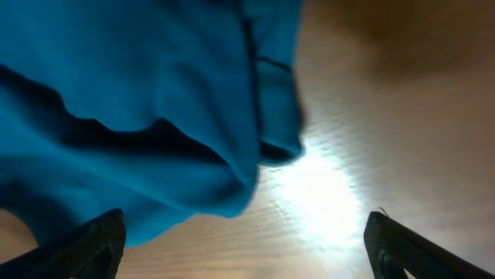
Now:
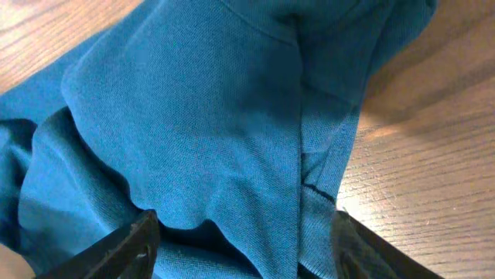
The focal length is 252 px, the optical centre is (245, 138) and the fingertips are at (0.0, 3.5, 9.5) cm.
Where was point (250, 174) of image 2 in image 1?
[195, 56]
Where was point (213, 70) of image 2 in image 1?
out of view
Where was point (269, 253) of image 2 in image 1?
[227, 134]
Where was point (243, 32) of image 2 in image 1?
out of view
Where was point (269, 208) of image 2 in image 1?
[221, 89]
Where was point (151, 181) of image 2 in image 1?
[84, 85]
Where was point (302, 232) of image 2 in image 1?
[261, 108]
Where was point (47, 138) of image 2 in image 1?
out of view
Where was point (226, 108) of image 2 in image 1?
out of view
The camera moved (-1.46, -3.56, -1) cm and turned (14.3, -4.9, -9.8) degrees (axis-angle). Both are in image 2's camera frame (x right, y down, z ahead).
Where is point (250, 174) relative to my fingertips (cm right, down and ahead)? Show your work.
Match in image 1: (195, 56)
Lens distortion: small
Corrected for the turn = (195, 56) rotated by (-14.3, 4.9, 9.8) degrees = (228, 117)
Shift in y = 117 - 174 = -57 px
Pixels from centre = 117 - 138 = -21 px
Depth = (focal length × move down - pixels from centre × move ahead) / shift = (252 × (-3.56) - (-21) × (-1)) / (-57) = (-897.12 - 21) / (-57) = -918.12 / (-57) = 16.1 cm
Right of the camera = (x - centre x) × depth / focal length = (250 - 245) × 16.1 / 252 = 0.3 cm
Down from the camera = (y - centre y) × depth / focal length = (174 - 138) × 16.1 / 252 = 2.3 cm
Offset = (right, down, depth) - fingertips = (0.3, 2.3, 16.1) - (0.0, 3.5, 9.5) = (0.3, -1.2, 6.6) cm
Would closing now pinch that exact spot? no
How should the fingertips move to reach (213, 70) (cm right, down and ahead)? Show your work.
Match in image 1: out of view, so can't triangulate
Depth ≈ 13.4 cm
Right of the camera = (x - centre x) × depth / focal length = (213 - 245) × 13.4 / 252 = -1.7 cm
Down from the camera = (y - centre y) × depth / focal length = (70 - 138) × 13.4 / 252 = -3.6 cm
Offset = (right, down, depth) - fingertips = (-1.7, -3.6, 13.4) - (0.0, 3.5, 9.5) = (-1.7, -7.1, 3.9) cm
Would closing now pinch that exact spot? no
